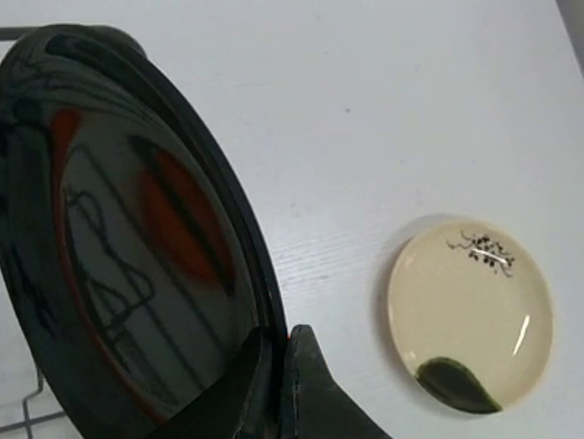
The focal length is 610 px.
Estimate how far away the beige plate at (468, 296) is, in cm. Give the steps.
Real span ~ 14.9 cm
Opposite edges: (470, 221), (470, 411)
Span in the image = 411 - 221 = 190 px
Depth = focal length * real span / span in the image = 610 * 14.9 / 190 = 47.8 cm
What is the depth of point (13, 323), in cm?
37.7
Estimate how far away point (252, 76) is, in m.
0.472
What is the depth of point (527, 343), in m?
0.489
